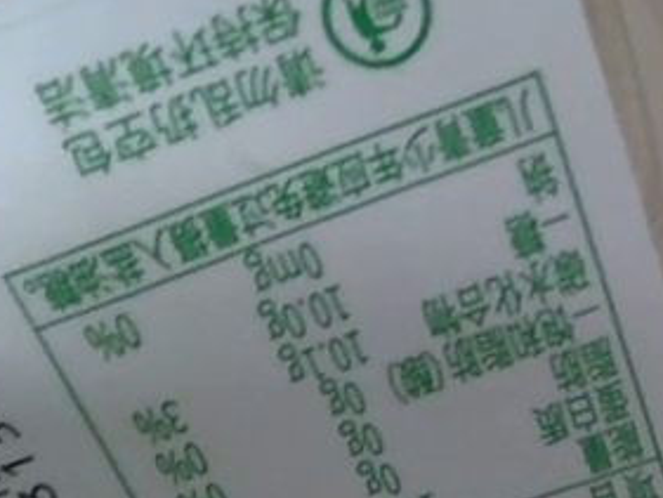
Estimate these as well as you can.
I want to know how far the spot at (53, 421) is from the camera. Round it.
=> roughly 2 in
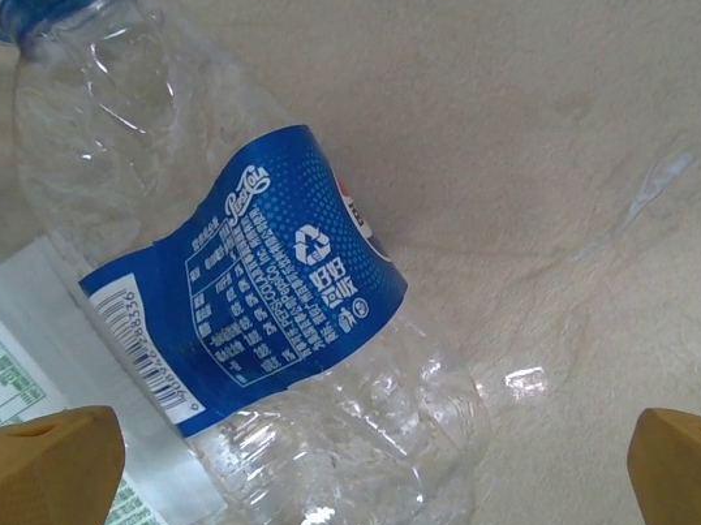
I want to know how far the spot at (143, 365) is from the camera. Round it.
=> roughly 4 in
